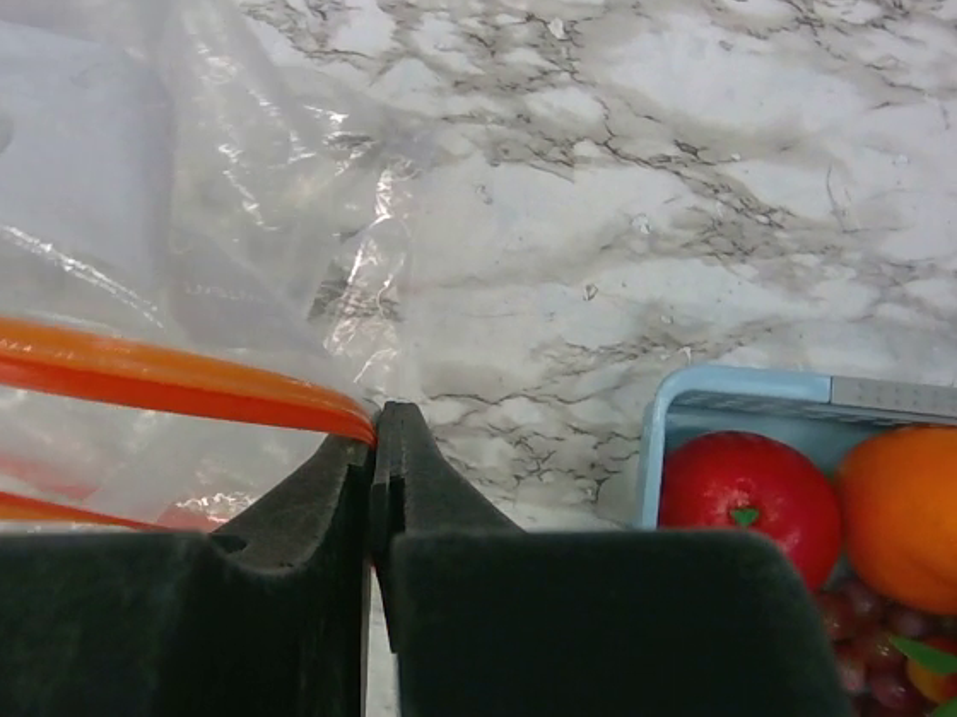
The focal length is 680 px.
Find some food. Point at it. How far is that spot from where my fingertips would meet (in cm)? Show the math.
Where the fingertips would meet: at (382, 413), depth ≈ 14.9 cm
Food: at (898, 480), depth ≈ 26.4 cm
Ahead = object depth − fingertip depth = 26.4 − 14.9 = 11.5 cm
Right of the fingertips ≈ 19.9 cm
Down from the fingertips ≈ 4.1 cm
Straight-line distance = √(ahead² + right² + down²) = √(11.5² + 19.9² + 4.1²) = 23.3 cm
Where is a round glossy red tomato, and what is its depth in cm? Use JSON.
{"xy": [727, 480], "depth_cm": 27.3}
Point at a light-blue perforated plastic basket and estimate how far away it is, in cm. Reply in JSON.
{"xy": [780, 405], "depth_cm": 28.2}
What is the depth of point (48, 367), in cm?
10.8
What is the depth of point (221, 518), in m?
0.377
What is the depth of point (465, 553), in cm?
3.4
